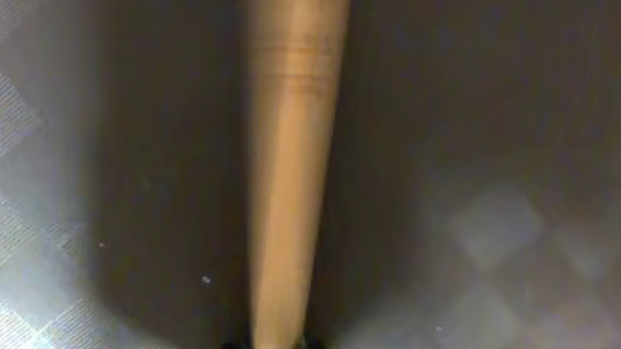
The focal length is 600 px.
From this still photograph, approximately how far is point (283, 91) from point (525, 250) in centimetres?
4.9

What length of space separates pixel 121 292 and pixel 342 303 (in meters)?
0.04

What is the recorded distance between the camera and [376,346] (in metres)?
0.10

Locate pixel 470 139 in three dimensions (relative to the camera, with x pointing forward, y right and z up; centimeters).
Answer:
(9.7, 2.5, 0.6)

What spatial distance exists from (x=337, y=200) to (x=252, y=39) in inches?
1.12

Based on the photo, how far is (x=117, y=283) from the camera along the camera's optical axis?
0.317 ft

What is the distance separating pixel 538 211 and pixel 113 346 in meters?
0.07

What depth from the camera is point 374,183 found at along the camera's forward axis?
9.7 cm

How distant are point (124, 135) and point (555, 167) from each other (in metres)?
0.07

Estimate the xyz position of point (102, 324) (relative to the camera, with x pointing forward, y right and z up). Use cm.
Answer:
(9.8, -3.4, -2.5)

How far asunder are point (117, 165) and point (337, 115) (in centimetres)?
3.5

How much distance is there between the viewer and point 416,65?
0.308 ft

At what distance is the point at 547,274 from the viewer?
0.10 m

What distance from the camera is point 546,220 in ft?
0.33

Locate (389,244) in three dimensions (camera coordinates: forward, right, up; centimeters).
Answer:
(10.0, 1.3, -1.2)

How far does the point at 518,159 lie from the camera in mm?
99

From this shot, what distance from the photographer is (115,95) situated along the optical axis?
0.297ft

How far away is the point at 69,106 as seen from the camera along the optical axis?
0.296 ft
